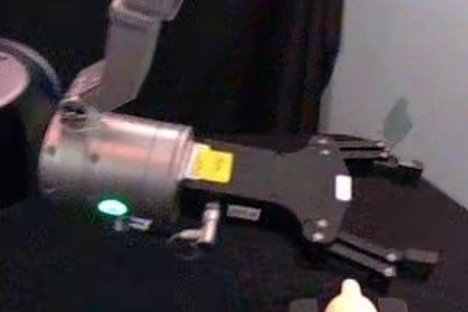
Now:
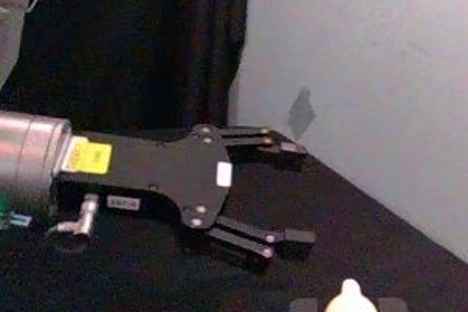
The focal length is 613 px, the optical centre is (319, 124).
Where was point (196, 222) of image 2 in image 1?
[317, 236]
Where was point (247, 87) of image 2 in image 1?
[340, 93]
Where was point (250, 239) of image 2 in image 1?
[371, 257]
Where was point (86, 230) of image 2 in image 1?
[208, 239]
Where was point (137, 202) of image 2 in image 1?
[257, 212]
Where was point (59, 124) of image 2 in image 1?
[184, 131]
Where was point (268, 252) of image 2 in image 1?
[390, 271]
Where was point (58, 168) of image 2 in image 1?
[182, 175]
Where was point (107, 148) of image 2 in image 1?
[229, 156]
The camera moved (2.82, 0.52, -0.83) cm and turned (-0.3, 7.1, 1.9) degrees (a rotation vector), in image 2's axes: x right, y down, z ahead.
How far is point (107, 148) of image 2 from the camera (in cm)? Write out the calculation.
Match in image 1: (229, 156)
Lens distortion: small
With the camera's turn undone = (229, 156) rotated by (0.3, -7.1, -1.9) degrees = (151, 158)
Shift in x = 151 - 107 = 44 px
Pixels from centre = 151 - 319 = -168 px
Depth = (focal length * move right - pixels from centre * move ahead) / shift = (613 * 2.82 - (-168) * (-0.83)) / 44 = (1728.66 - 139.44) / 44 = 1589.22 / 44 = 36.1 cm
